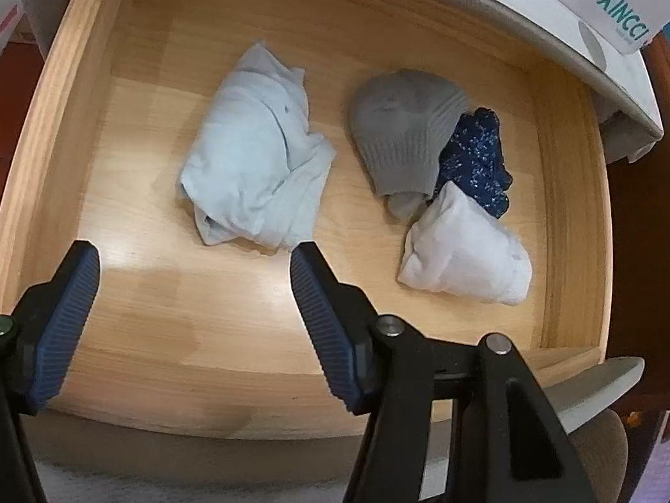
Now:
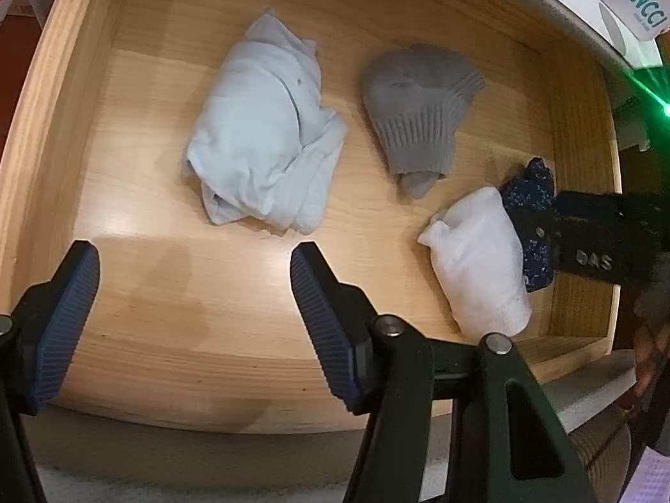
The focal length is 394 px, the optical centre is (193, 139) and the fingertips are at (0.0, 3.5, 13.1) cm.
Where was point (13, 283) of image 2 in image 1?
[17, 293]
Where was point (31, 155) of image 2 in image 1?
[35, 177]
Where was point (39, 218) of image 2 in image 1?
[43, 235]
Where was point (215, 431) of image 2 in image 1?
[208, 436]
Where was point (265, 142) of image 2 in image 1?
[256, 166]
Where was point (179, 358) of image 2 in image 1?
[173, 369]
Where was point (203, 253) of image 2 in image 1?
[196, 271]
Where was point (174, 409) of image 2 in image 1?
[169, 415]
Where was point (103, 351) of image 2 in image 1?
[100, 361]
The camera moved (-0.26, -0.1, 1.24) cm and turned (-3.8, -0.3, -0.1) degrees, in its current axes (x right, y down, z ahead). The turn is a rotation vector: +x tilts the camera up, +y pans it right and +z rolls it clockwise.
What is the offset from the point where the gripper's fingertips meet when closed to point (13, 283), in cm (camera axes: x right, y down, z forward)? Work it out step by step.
In image 1: (17, 293)
Lens distortion: too large to triangulate
Depth: about 12.4 cm
Right of the camera: about -6.5 cm
Down from the camera: about 5.2 cm
Offset = (right, down, depth) - fingertips = (-6.5, 5.2, 12.4) - (0.0, 3.5, 13.1) = (-6.5, 1.7, -0.7) cm
Between the fingers? no
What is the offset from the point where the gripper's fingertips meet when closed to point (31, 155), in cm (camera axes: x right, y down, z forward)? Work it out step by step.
In image 1: (35, 177)
Lens distortion: small
Corrected for the turn = (35, 177) rotated by (3.8, 0.3, 0.1) degrees = (38, 150)
Shift in x = 38 - 31 = 7 px, too small to triangulate
Depth: about 13.5 cm
Right of the camera: about -5.9 cm
Down from the camera: about 0.6 cm
Offset = (right, down, depth) - fingertips = (-5.9, 0.6, 13.5) - (0.0, 3.5, 13.1) = (-5.9, -2.9, 0.4) cm
Between the fingers? no
